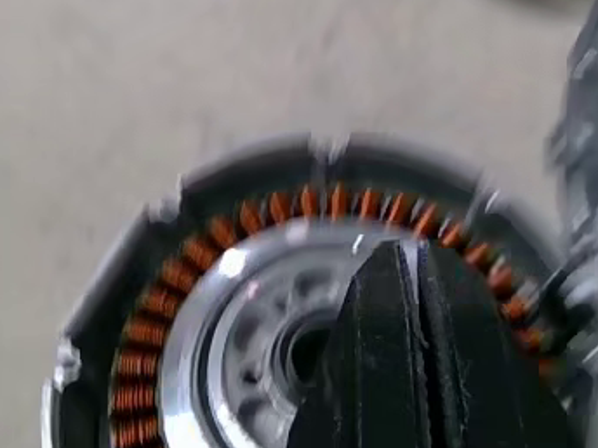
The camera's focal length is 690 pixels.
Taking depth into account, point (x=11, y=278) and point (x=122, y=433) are 5.9 cm apart.
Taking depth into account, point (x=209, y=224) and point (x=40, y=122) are 7.3 cm apart.
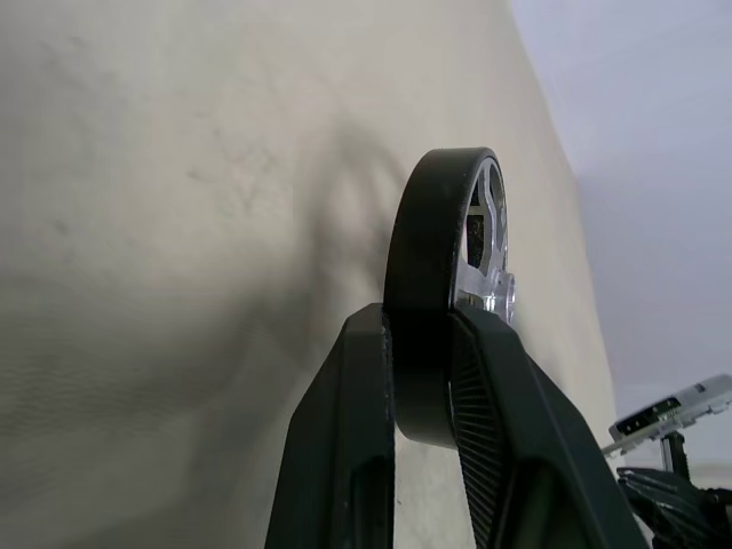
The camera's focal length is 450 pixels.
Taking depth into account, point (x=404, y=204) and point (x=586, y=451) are 6.5 cm apart.
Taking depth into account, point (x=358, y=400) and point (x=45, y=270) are 5.1 cm apart.
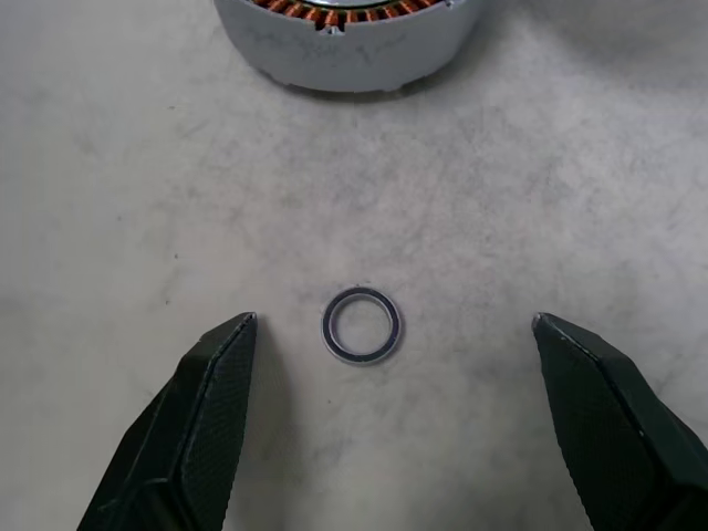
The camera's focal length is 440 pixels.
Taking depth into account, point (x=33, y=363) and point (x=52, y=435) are 1.9 cm apart.
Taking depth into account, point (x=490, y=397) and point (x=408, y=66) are 9.6 cm apart.
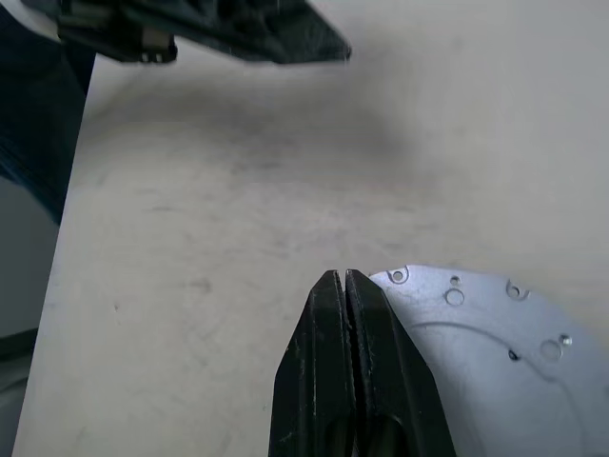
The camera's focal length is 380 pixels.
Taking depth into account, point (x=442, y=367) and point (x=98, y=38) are 15.1 cm apart.
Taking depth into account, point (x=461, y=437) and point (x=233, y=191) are 12.4 cm apart.
